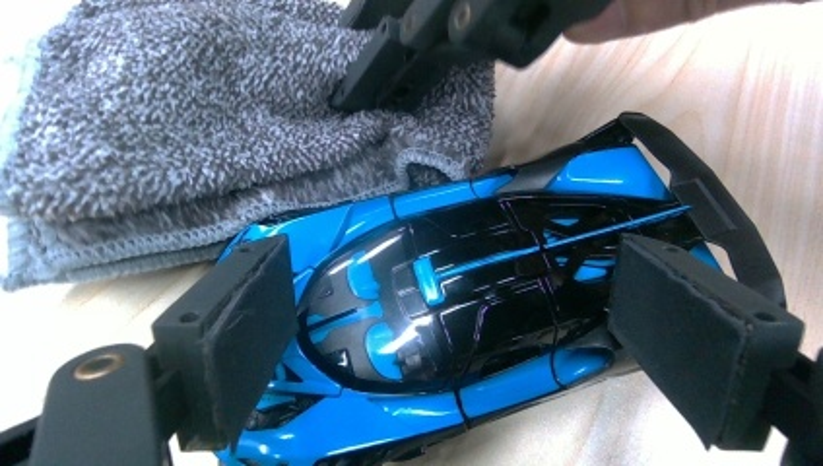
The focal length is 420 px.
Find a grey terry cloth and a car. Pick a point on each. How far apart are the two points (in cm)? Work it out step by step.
Grey terry cloth: at (181, 136), depth ≈ 11.3 cm
Car: at (453, 272), depth ≈ 9.8 cm
Gap in the image plane ≈ 8.0 cm
Depth gap = 11.3 - 9.8 = 1.5 cm
Total distance = sqrt(gap in the image plane^2 + depth gap^2) = sqrt(8.0^2 + 1.5^2) = 8.1 cm
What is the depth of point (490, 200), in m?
0.111
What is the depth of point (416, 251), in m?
0.103
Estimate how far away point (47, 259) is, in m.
0.107
